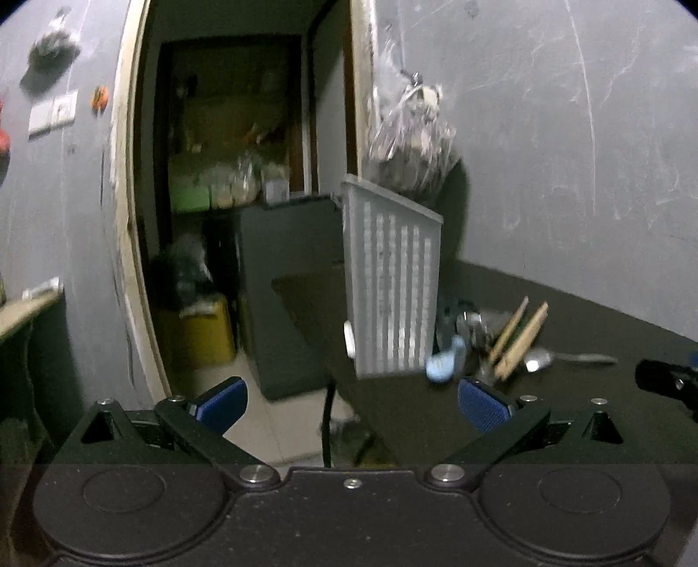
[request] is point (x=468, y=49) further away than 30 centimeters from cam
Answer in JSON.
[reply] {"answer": true}
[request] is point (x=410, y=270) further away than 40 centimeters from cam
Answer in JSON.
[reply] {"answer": false}
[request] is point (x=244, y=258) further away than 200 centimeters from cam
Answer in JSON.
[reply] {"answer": false}
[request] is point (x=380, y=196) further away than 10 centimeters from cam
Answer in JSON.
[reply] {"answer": true}
